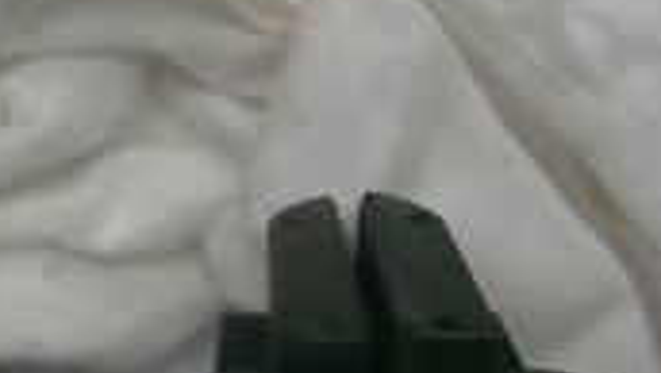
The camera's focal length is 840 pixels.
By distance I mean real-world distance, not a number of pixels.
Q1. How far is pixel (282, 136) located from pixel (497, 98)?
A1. 41 mm

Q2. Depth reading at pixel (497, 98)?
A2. 147 mm

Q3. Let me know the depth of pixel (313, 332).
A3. 78 mm

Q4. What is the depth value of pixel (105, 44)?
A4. 155 mm

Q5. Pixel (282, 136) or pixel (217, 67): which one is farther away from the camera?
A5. pixel (217, 67)

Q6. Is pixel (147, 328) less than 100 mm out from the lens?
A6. no

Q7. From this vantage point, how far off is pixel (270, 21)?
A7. 164 mm

